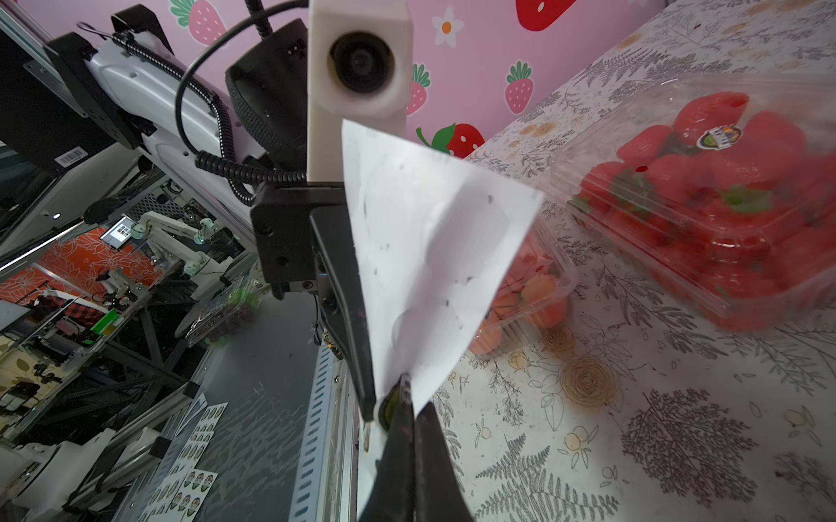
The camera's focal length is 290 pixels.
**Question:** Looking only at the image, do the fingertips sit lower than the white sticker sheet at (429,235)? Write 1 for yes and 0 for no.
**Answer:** 1

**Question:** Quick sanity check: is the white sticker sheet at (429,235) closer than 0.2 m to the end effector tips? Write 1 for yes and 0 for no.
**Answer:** 1

